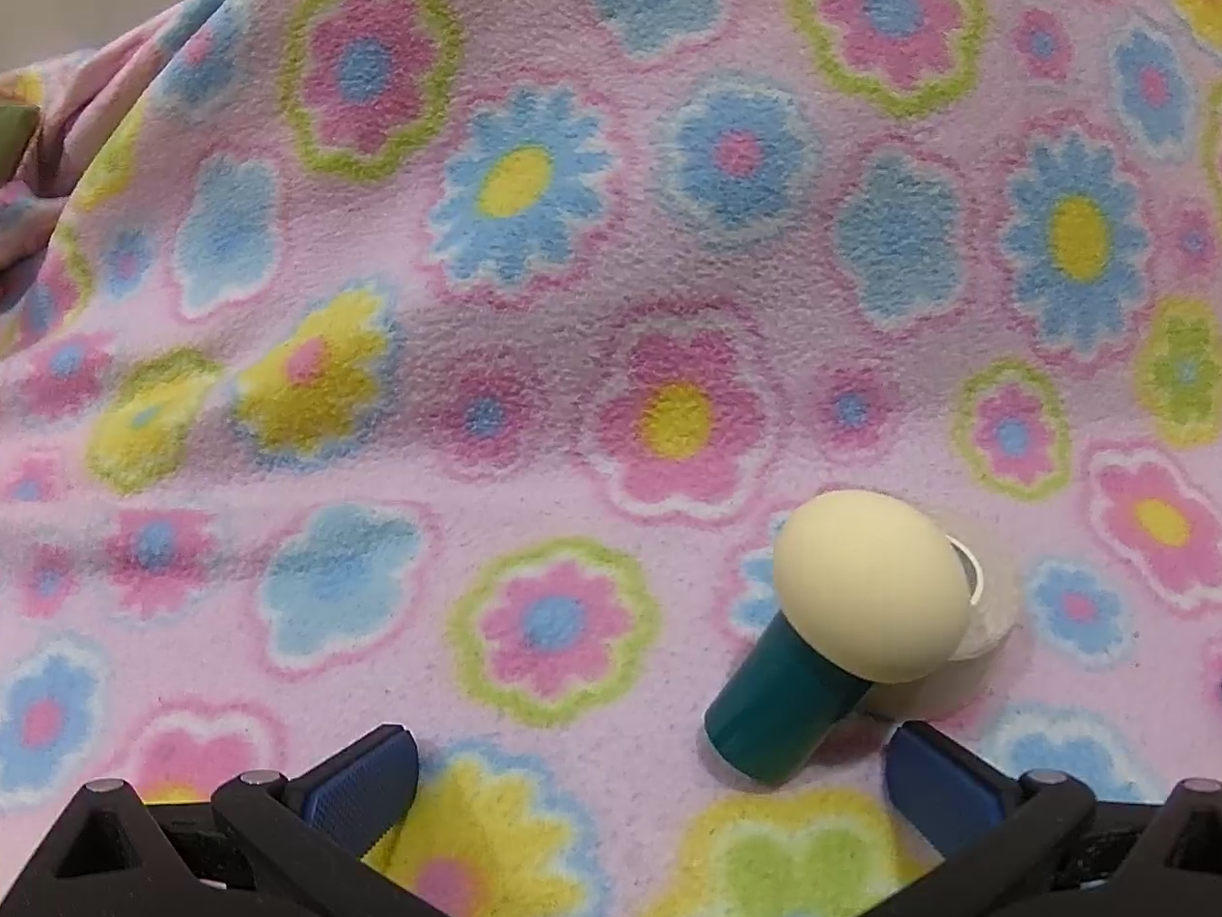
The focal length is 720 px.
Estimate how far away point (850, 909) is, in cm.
12.0
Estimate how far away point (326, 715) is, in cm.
15.1
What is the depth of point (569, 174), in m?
0.198
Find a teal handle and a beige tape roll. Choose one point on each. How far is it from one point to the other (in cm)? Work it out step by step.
Teal handle: at (786, 695), depth ≈ 12.9 cm
Beige tape roll: at (903, 704), depth ≈ 14.8 cm
Offset across the image ≈ 3.0 cm
Depth offset = 14.8 - 12.9 = 1.9 cm
Straight-line distance = √(offset across the image² + depth offset²) = √(3.0² + 1.9²) = 3.6 cm
